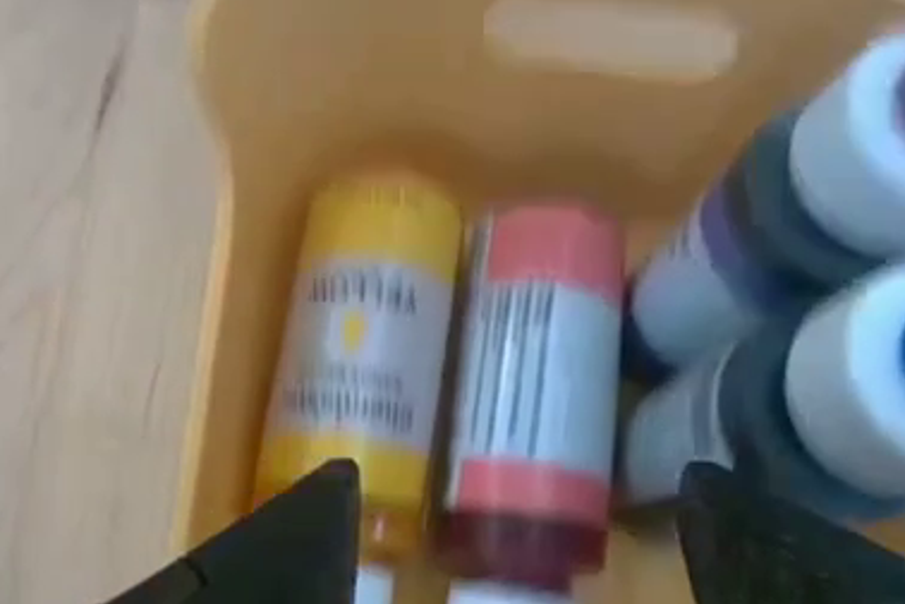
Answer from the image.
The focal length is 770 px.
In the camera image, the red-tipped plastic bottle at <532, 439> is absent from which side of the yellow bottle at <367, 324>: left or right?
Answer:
left
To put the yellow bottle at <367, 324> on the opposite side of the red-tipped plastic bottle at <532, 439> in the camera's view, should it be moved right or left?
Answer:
right
